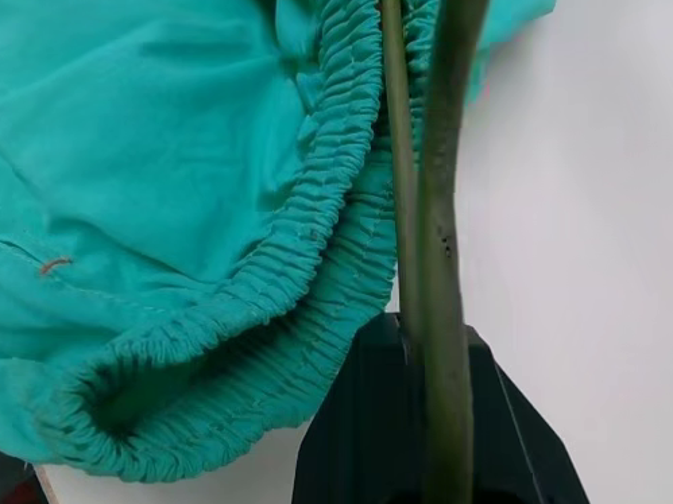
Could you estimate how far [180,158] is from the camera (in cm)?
12.2

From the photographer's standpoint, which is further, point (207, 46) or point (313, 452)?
point (207, 46)

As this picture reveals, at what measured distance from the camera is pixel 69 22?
12.7 centimetres

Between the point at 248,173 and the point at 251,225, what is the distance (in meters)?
0.014

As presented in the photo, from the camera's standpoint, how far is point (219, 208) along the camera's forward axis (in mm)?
120

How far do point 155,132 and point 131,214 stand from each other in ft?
0.066

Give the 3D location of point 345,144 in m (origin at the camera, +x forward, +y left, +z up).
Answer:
(0.102, -0.002, 0.020)

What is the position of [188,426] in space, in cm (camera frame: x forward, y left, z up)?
(9.2, 2.6, -3.1)

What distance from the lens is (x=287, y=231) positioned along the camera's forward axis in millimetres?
102

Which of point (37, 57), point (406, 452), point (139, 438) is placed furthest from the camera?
point (37, 57)

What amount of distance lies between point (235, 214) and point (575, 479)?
0.085m

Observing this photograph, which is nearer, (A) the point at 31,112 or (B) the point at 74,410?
(B) the point at 74,410

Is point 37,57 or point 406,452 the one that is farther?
point 37,57

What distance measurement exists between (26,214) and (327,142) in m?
0.068

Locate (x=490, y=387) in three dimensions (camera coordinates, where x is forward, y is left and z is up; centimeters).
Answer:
(6.8, -2.0, -1.8)

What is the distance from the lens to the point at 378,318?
0.075 metres

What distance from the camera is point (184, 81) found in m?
0.125

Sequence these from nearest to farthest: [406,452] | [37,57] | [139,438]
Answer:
[406,452] < [139,438] < [37,57]

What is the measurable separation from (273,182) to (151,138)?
2.9 cm

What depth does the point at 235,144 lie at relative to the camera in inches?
4.98

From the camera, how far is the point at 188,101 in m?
0.125

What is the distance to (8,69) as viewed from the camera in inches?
4.98

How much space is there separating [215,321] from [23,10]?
93mm
